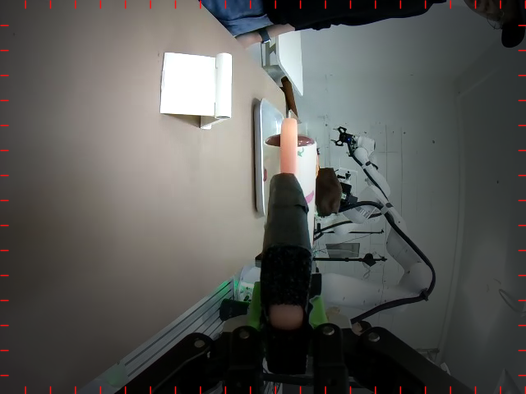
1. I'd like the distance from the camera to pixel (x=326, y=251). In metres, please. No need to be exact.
About 3.0 m.
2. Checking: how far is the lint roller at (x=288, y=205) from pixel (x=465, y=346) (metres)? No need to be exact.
About 3.9 m.
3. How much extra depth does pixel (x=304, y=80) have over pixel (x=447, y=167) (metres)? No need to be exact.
About 0.6 m.
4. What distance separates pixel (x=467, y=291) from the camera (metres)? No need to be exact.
About 2.9 m.
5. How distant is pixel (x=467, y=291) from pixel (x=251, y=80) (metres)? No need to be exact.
About 3.6 m.
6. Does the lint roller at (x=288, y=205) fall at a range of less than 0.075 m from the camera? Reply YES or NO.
NO.
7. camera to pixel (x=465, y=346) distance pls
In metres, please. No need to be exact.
About 2.7 m.
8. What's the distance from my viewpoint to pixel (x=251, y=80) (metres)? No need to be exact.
About 0.8 m.
